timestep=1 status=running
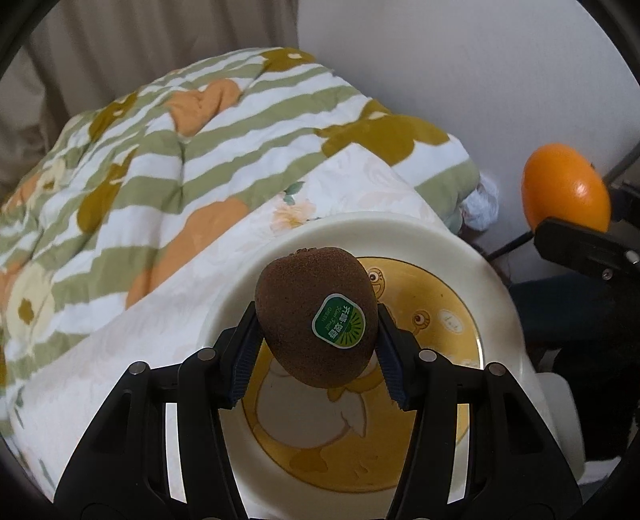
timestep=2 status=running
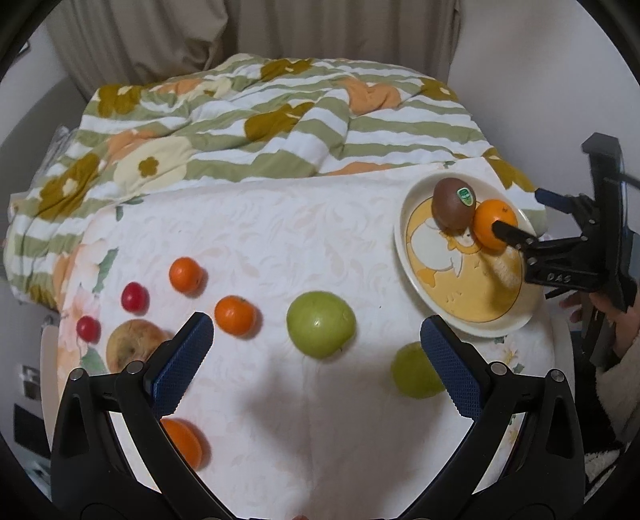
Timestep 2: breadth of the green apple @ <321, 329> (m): 0.051
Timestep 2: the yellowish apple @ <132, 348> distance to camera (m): 0.142
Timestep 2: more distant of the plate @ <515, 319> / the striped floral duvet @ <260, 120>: striped floral duvet
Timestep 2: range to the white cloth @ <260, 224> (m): 0.264
